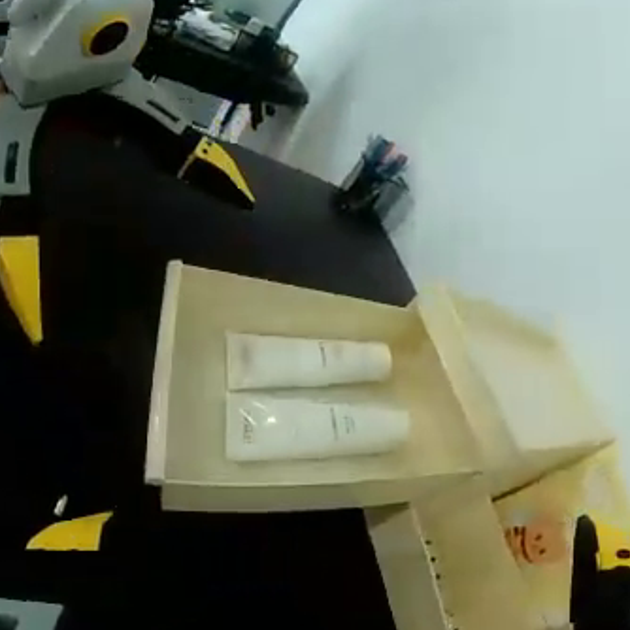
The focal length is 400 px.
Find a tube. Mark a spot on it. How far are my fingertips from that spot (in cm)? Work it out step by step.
Where the fingertips would meet: at (386, 501), depth ≈ 12.8 cm
Tube: at (268, 429), depth ≈ 22.4 cm
Ahead = object depth - fingertip depth = 22.4 - 12.8 = 9.6 cm
Right of the fingertips ≈ -6.0 cm
Down from the fingertips ≈ -0.2 cm
Distance = √(ahead² + right² + down²) = √(9.6² + (-6.0)² + (-0.2)²) = 11.3 cm
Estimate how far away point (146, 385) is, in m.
0.253
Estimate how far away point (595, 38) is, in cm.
36.5
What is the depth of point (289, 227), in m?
0.503
